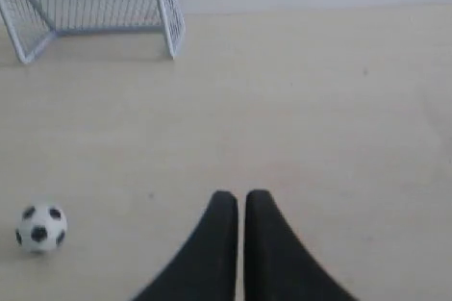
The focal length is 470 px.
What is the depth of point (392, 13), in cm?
65.2
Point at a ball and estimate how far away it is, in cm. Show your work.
Position in the image: (41, 230)
Edge pixels: (41, 204), (41, 253)
Span in the image = 253 − 204 = 49 px
Physical span ≈ 3.5 cm
Distance = focal length × physical span ÷ span in the image = 470 × 3.5 ÷ 49 = 33.6 cm
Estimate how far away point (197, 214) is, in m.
0.376
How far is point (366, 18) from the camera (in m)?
0.647
